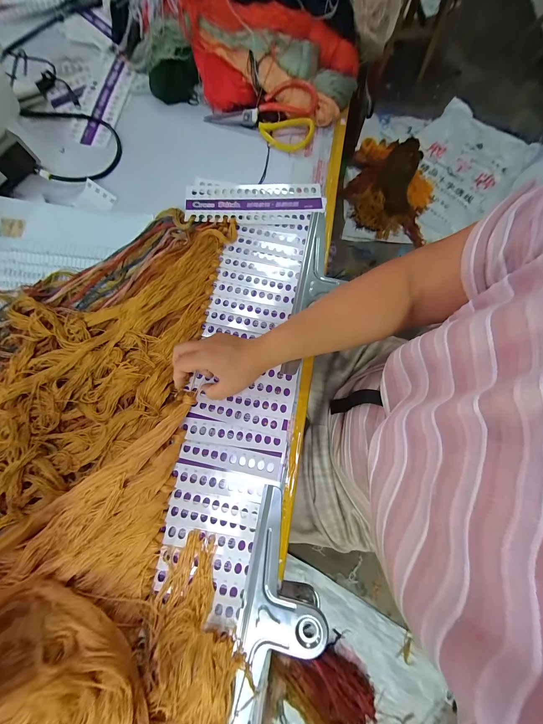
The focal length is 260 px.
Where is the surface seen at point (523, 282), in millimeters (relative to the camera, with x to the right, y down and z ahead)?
(190, -60, 194)

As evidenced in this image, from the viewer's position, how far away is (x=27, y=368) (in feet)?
1.18

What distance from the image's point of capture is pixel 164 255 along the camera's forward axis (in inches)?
16.35

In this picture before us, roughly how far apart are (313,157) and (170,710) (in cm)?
83.6

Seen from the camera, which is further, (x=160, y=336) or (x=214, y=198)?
(x=214, y=198)

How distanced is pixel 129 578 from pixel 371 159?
5.506 ft

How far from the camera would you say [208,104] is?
1.667ft

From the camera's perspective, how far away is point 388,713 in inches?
29.88

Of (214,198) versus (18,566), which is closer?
(18,566)

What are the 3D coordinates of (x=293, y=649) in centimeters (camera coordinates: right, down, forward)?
(2.6, 34.6, 30.9)

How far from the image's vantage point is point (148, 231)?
1.436 feet

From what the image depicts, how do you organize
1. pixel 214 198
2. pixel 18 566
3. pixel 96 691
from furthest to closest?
1. pixel 214 198
2. pixel 18 566
3. pixel 96 691

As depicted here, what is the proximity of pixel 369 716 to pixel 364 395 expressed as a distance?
1.08 m

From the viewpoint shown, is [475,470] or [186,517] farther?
[186,517]

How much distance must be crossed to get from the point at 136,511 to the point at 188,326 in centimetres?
25.7

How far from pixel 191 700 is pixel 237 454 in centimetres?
27.2

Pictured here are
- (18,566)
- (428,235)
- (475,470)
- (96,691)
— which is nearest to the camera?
(475,470)

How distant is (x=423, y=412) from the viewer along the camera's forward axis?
9.58 inches

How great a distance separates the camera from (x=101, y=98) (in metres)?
0.51

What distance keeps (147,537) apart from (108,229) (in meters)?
0.49

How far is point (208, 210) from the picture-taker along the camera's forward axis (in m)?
0.45

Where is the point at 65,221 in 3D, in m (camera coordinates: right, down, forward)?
(-0.358, -0.244, 0.446)

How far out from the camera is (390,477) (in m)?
0.25
